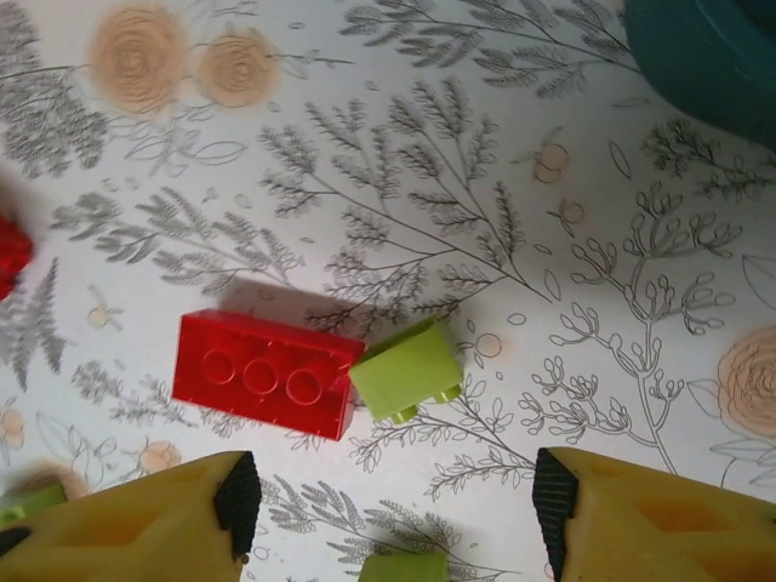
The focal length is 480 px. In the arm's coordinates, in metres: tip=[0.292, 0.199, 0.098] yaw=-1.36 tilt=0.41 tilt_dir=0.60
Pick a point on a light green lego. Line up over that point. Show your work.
Light green lego: pixel (410, 369)
Going straight down, the gripper lands at: (424, 395)
Error right in the image ≈ -0.004 m
Error up in the image ≈ 0.008 m
Image right, in the arm's axes = (cos(yaw), sin(yaw)) = (cos(-1.36), sin(-1.36)) = (0.209, -0.978)
Image up, in the arm's axes = (-sin(yaw), cos(yaw)) = (0.978, 0.209)
Move = error right * image right + error up * image up = -0.004 * (0.209, -0.978) + 0.008 * (0.978, 0.209) = (0.007, 0.006) m
Goal = tip + move = (0.292, 0.199) + (0.007, 0.006) = (0.299, 0.205) m
Length of the move = sqrt(0.007^2 + 0.006^2) = 0.009 m
Lined up already (within 0.02 m)? 0.009 < 0.02, so yes
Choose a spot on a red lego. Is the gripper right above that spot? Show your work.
Red lego: pixel (262, 370)
Going straight down, the gripper lands at: (424, 395)
Error right in the image ≈ -0.057 m
Error up in the image ≈ 0.005 m
Image right, in the arm's axes = (cos(yaw), sin(yaw)) = (cos(-1.36), sin(-1.36)) = (0.209, -0.978)
Image up, in the arm's axes = (-sin(yaw), cos(yaw)) = (0.978, 0.209)
Move = error right * image right + error up * image up = -0.057 * (0.209, -0.978) + 0.005 * (0.978, 0.209) = (-0.007, 0.057) m
Goal = tip + move = (0.292, 0.199) + (-0.007, 0.057) = (0.285, 0.256) m
Length of the move = sqrt((-0.007)^2 + 0.057^2) = 0.057 m
Lined up (within 0.02 m)? 0.057 >= 0.02, so no
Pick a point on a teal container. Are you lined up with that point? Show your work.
Teal container: pixel (705, 53)
Going straight down, the gripper lands at: (424, 395)
Error right in the image ≈ 0.069 m
Error up in the image ≈ 0.088 m
Image right, in the arm's axes = (cos(yaw), sin(yaw)) = (cos(-1.36), sin(-1.36)) = (0.209, -0.978)
Image up, in the arm's axes = (-sin(yaw), cos(yaw)) = (0.978, 0.209)
Move = error right * image right + error up * image up = 0.069 * (0.209, -0.978) + 0.088 * (0.978, 0.209) = (0.100, -0.049) m
Goal = tip + move = (0.292, 0.199) + (0.100, -0.049) = (0.392, 0.150) m
Length of the move = sqrt(0.100^2 + (-0.049)^2) = 0.111 m
Lined up (within 0.02 m)? 0.111 >= 0.02, so no
